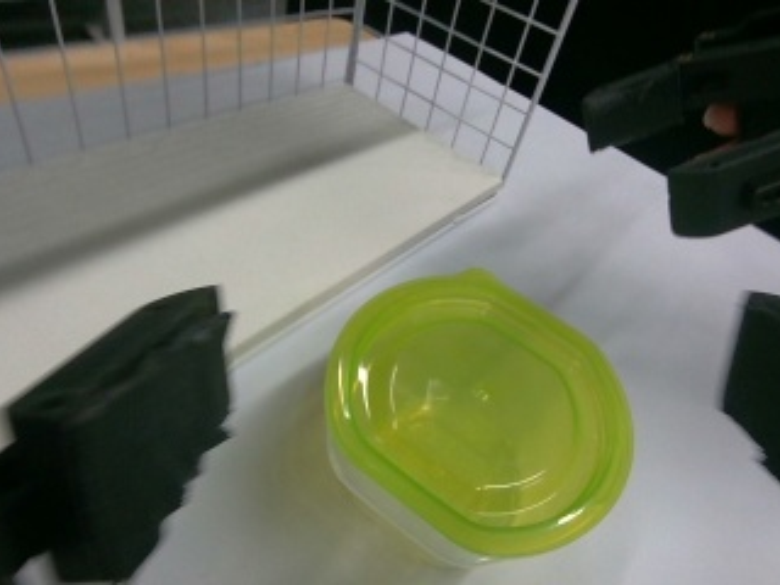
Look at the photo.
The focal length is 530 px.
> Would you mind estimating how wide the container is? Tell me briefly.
To fit around the container, the fingers should spread 10.1 cm.
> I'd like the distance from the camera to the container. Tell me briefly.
The depth of the container is 17.9 cm.
